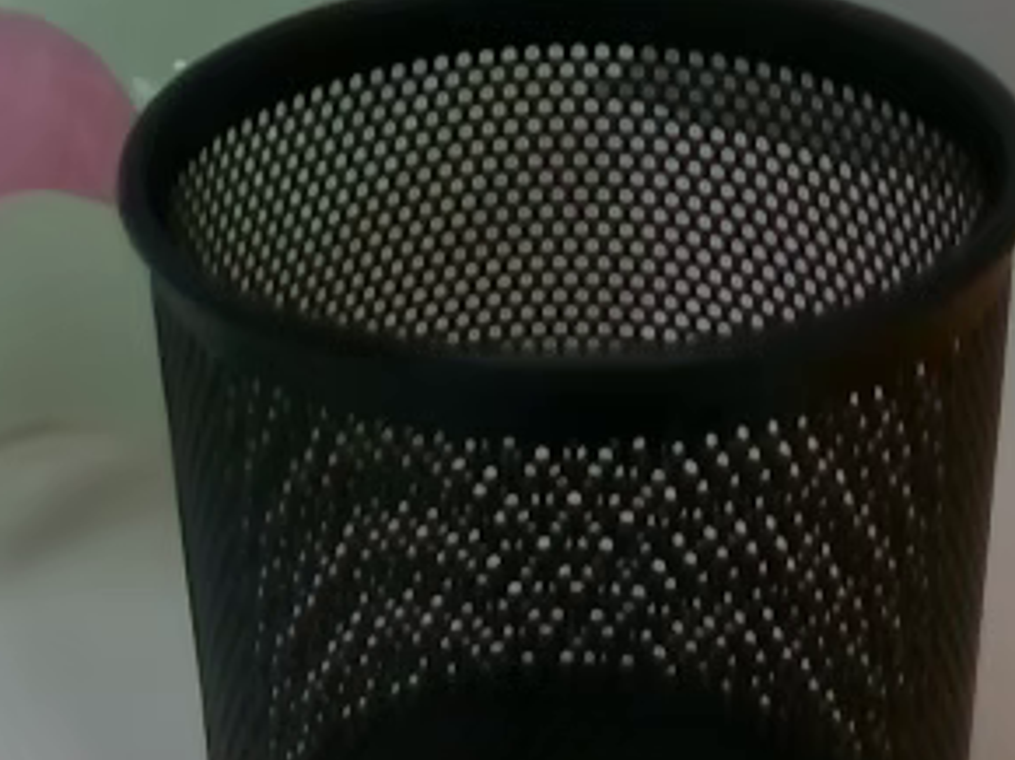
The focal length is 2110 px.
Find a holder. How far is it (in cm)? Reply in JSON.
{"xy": [579, 509], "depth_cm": 17.2}
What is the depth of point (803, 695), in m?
0.188
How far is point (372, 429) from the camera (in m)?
0.171
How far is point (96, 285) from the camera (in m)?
0.293
